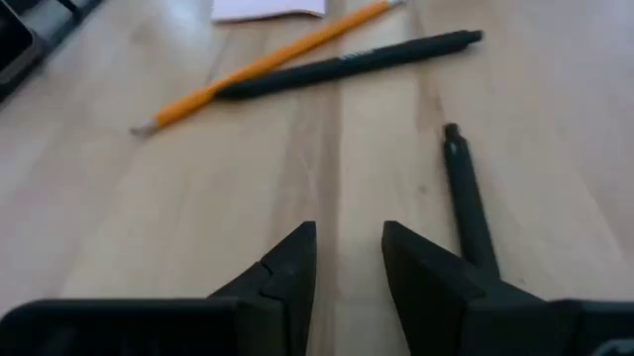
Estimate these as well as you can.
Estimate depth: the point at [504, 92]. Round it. Around 15 centimeters.
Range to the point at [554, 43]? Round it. Around 17 centimeters.
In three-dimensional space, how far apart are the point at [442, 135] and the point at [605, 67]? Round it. Around 10 centimeters.
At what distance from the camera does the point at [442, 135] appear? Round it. Around 13 centimeters.
